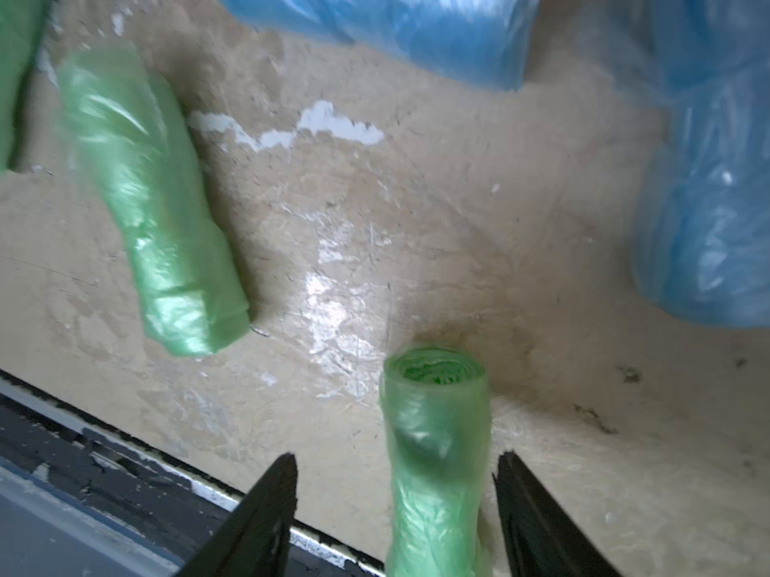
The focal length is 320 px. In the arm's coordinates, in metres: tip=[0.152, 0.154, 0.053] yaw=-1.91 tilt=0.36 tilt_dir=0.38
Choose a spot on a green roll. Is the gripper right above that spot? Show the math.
Green roll: pixel (434, 424)
Where the gripper would land: (407, 441)
Gap right in the picture ≈ 0.009 m
Gap up in the picture ≈ 0.007 m
Picture right, in the arm's axes = (cos(yaw), sin(yaw)) = (cos(-1.91), sin(-1.91)) = (-0.333, -0.943)
Picture up, in the arm's axes = (-sin(yaw), cos(yaw)) = (0.943, -0.333)
Move = gap right · picture right + gap up · picture up = 0.009 · (-0.333, -0.943) + 0.007 · (0.943, -0.333) = (0.004, -0.011) m
Goal = tip + move = (0.152, 0.154) + (0.004, -0.011) = (0.156, 0.143) m
Length of the move = √(0.004² + (-0.011)²) = 0.012 m
Lined up (within 0.02 m)? 0.012 < 0.02, so yes
